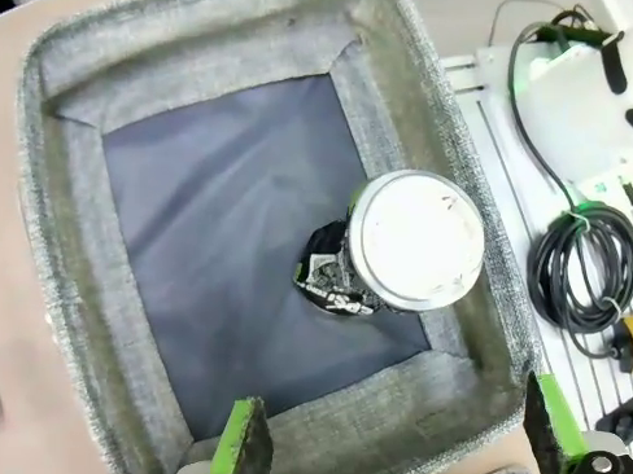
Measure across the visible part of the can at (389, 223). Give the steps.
Actual span: about 5.1 cm
Opposite edges: (389, 174), (389, 308)
Span in pixels = 308 - 174 = 134 px
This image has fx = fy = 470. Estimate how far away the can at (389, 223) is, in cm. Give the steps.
Depth = focal length * actual span / span in pixels = 470 * 5.1 / 134 = 17.9 cm
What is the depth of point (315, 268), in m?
0.26
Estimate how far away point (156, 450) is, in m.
0.24
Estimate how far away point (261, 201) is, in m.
0.28
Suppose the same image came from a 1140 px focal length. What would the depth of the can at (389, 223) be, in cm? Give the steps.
Depth = focal length * actual span / span in pixels = 1140 * 5.1 / 134 = 43.4 cm
